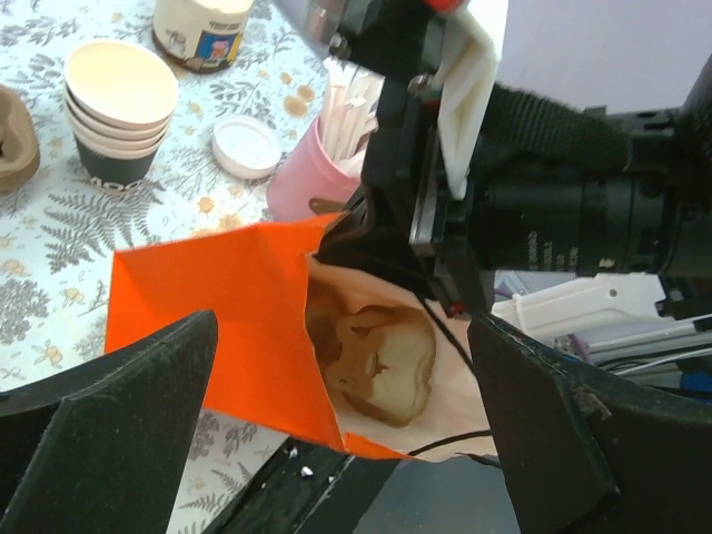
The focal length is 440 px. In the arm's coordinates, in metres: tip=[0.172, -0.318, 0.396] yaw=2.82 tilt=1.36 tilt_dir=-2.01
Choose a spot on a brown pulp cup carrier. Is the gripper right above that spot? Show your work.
Brown pulp cup carrier: at (18, 139)
Going straight down, the gripper lands at: (231, 386)
Error right in the image ≈ -0.182 m
Error up in the image ≈ 0.238 m
Image right, in the arm's axes = (cos(yaw), sin(yaw)) = (cos(2.82), sin(2.82)) = (-0.949, 0.316)
Image up, in the arm's axes = (-sin(yaw), cos(yaw)) = (-0.316, -0.949)
Move = error right × image right + error up × image up = -0.182 × (-0.949, 0.316) + 0.238 × (-0.316, -0.949) = (0.098, -0.283) m
Target = tip + move = (0.172, -0.318) + (0.098, -0.283) = (0.270, -0.601) m
Length of the move = √(0.098² + (-0.283)²) = 0.299 m
Lined up (within 0.02 m)? 0.299 ≥ 0.02, so no
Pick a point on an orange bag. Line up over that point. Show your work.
Orange bag: at (246, 275)
Going straight down, the gripper lands at: (231, 386)
Error right in the image ≈ -0.010 m, ignoring height (the point only appears right of the landing spot because of the viewpoint)
Error up in the image ≈ 0.050 m
Image right, in the arm's axes = (cos(yaw), sin(yaw)) = (cos(2.82), sin(2.82)) = (-0.949, 0.316)
Image up, in the arm's axes = (-sin(yaw), cos(yaw)) = (-0.316, -0.949)
Move = error right × image right + error up × image up = -0.010 × (-0.949, 0.316) + 0.050 × (-0.316, -0.949) = (-0.006, -0.051) m
Target = tip + move = (0.172, -0.318) + (-0.006, -0.051) = (0.166, -0.369) m
Length of the move = √((-0.006)² + (-0.051)²) = 0.051 m
Lined up before moving (within 0.02 m)? 0.051 ≥ 0.02, so no
